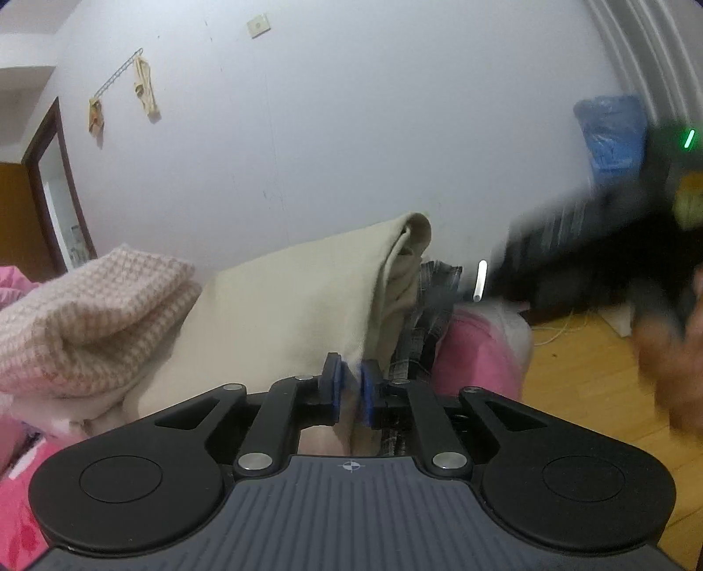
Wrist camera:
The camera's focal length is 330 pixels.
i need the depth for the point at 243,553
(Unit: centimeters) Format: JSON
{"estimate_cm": 3.6}
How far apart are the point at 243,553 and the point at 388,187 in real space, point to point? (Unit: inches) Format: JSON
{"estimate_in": 42.6}
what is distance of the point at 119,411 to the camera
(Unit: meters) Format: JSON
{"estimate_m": 0.230}
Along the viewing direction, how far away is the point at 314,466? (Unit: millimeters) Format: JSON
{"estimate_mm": 60}
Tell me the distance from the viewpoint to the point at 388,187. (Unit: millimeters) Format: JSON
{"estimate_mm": 1042}
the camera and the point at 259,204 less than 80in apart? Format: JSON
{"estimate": true}
